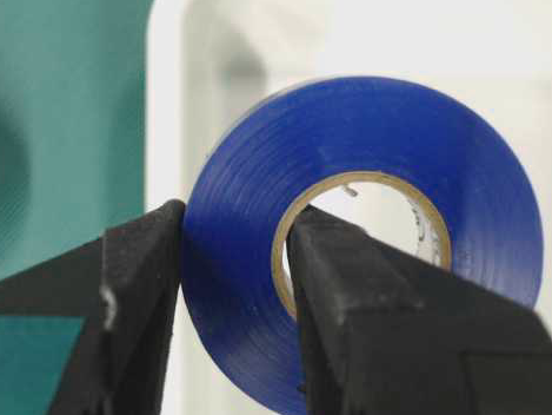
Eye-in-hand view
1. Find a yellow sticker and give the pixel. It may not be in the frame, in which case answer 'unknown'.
unknown
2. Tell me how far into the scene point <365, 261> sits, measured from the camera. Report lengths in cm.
Roughly 11 cm
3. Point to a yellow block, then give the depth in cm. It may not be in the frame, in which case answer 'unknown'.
unknown
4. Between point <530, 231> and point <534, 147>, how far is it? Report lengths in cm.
Roughly 13 cm
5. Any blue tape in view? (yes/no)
Yes
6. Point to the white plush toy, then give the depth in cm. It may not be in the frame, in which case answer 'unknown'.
unknown
